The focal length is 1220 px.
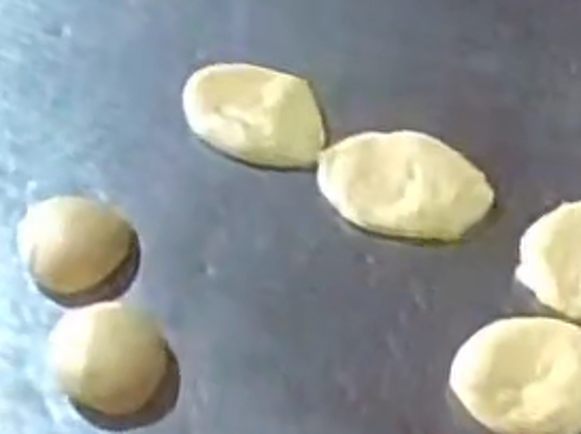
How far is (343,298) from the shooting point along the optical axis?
0.643m

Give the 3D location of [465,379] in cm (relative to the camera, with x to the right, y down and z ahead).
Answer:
(8.5, 8.0, 60.1)

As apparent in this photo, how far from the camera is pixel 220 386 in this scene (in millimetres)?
607

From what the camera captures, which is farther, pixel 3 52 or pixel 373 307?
pixel 3 52

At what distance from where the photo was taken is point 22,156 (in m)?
0.692

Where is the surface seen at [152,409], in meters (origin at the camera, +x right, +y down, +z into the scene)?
(-0.067, 0.093, 0.593)

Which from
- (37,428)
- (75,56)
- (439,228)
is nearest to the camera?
(37,428)

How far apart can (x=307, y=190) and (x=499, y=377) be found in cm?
15.4

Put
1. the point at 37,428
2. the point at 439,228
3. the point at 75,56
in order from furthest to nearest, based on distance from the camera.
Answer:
the point at 75,56 > the point at 439,228 > the point at 37,428

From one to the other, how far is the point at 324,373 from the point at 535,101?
232mm

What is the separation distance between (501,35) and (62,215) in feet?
0.980

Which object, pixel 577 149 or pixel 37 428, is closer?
pixel 37 428

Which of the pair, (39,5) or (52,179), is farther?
(39,5)

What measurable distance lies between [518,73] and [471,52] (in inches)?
1.24

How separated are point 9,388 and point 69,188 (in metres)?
0.131

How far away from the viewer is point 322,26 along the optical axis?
76.5 centimetres

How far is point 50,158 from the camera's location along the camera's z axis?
27.29 inches

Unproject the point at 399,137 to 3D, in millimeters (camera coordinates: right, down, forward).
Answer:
(61, -45, 690)

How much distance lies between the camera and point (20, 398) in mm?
602

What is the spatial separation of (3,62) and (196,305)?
217 millimetres

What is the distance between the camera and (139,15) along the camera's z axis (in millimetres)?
770

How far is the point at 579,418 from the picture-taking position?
1.948 ft

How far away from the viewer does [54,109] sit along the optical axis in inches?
28.29
